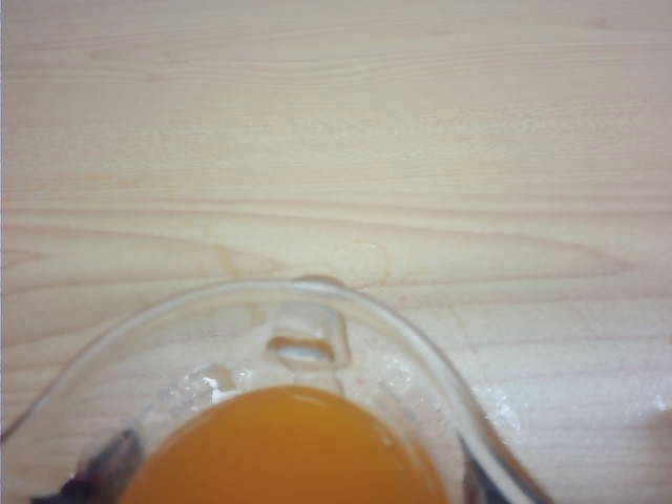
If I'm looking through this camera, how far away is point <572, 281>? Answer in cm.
14.9 centimeters.
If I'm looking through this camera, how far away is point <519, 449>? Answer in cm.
11.4 centimeters.
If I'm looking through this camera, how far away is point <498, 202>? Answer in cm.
17.8 centimeters.
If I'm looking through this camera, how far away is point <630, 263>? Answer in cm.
15.3 centimeters.
